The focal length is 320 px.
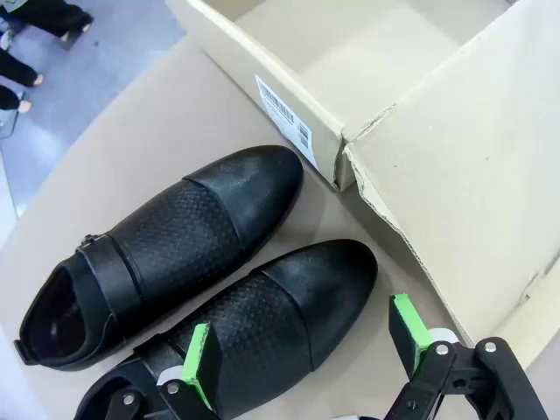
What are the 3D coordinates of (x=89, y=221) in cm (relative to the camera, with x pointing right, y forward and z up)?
(-20.1, 28.0, 0.5)

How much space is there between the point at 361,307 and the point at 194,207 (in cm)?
13.8

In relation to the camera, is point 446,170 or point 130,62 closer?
point 446,170

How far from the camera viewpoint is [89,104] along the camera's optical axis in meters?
1.315

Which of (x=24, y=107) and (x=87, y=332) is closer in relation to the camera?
(x=87, y=332)

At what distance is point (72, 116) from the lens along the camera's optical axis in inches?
52.28

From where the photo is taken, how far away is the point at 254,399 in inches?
7.81

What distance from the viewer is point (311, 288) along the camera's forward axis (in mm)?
209

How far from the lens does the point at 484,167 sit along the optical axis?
158 millimetres

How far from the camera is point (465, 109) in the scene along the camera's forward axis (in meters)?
0.143

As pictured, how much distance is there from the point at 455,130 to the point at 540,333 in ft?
0.591

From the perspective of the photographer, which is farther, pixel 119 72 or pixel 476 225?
pixel 119 72

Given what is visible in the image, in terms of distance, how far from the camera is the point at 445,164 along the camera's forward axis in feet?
0.491

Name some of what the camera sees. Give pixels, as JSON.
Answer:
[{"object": "box", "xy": [228, 52]}]

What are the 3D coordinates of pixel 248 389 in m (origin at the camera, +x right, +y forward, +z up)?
(-0.026, 0.192, -0.109)

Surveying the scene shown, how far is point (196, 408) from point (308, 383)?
7.00 inches

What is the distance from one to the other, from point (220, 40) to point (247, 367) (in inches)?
8.40

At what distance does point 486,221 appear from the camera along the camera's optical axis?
0.173 metres
